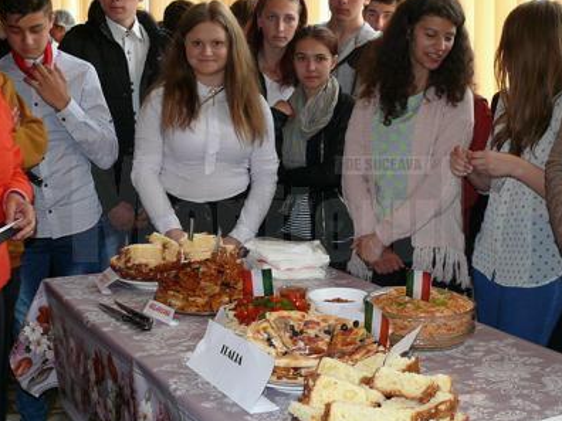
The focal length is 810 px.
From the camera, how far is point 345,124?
8.81ft

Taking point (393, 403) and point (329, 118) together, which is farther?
point (329, 118)

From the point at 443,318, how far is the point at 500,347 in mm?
132

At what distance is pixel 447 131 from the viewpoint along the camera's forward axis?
235cm

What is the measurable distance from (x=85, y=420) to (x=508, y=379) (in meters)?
1.03

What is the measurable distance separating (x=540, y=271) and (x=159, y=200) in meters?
1.10

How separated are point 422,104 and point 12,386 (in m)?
2.07

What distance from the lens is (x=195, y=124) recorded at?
243 centimetres

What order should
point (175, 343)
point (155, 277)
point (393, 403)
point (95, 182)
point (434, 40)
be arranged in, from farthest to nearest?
point (95, 182) → point (434, 40) → point (155, 277) → point (175, 343) → point (393, 403)

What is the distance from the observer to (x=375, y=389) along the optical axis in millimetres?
1200

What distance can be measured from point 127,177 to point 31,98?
49 centimetres

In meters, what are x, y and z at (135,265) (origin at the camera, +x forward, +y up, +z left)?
(1.96, -0.13, 0.35)

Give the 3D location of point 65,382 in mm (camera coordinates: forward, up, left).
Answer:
(2055, -438, 549)

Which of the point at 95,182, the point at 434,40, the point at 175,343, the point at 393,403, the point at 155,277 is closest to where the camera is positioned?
the point at 393,403

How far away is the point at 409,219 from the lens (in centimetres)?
236

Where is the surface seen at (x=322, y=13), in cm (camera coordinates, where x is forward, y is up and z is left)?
(464, 113, -24)

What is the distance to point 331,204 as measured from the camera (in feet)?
8.81

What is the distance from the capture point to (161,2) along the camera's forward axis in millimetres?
6670

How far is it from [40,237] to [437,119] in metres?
1.27

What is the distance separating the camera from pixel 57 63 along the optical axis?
8.43 feet

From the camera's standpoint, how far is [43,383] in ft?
7.14

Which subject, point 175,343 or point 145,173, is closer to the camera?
point 175,343
